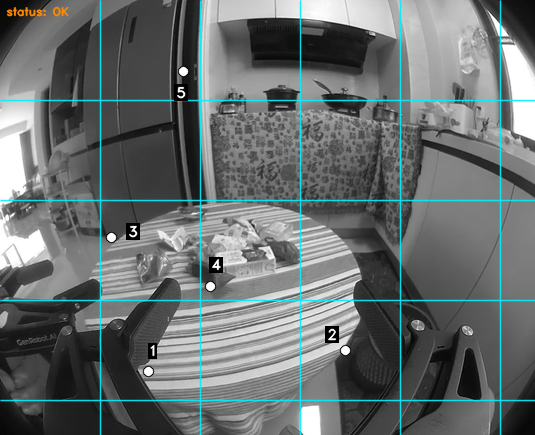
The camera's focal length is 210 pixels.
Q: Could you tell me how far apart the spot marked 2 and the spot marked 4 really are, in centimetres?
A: As the crow flies, the spot marked 2 to the spot marked 4 is 63.8 centimetres.
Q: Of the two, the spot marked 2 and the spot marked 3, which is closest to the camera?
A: Of the spot marked 2 and the spot marked 3, the lower depth value goes to the spot marked 2.
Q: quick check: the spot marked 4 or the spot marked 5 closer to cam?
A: Comparing how far the spot marked 4 and the spot marked 5 are from the camera, the nearer is the spot marked 4.
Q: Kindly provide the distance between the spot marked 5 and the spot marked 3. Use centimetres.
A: The vector from the spot marked 5 to the spot marked 3 has a length of 137.0 centimetres.
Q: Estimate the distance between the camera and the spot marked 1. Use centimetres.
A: In this image, the depth of the spot marked 1 is roughly 20.4 centimetres.
